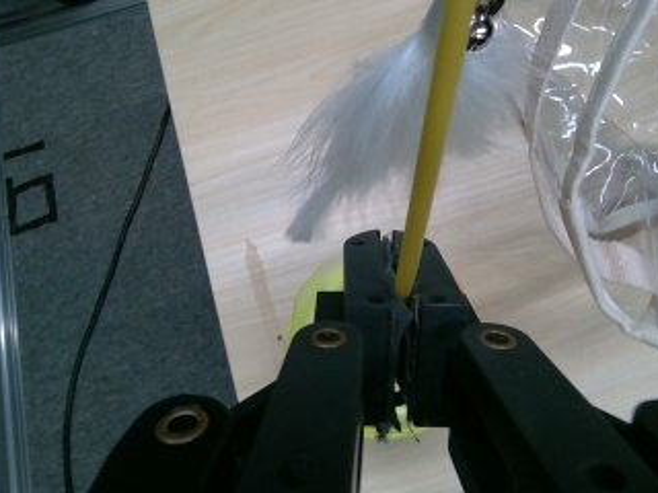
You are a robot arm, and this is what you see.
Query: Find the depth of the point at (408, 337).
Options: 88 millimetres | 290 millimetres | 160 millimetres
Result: 88 millimetres
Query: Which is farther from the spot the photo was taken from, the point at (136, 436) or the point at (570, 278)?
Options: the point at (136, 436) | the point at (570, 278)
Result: the point at (570, 278)
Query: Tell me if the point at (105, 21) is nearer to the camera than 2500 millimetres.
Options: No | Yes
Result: Yes
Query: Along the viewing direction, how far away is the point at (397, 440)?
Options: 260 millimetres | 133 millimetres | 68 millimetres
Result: 260 millimetres
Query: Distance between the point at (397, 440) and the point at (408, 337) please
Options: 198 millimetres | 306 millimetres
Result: 198 millimetres
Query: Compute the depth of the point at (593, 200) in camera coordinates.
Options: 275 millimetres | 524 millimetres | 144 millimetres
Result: 275 millimetres
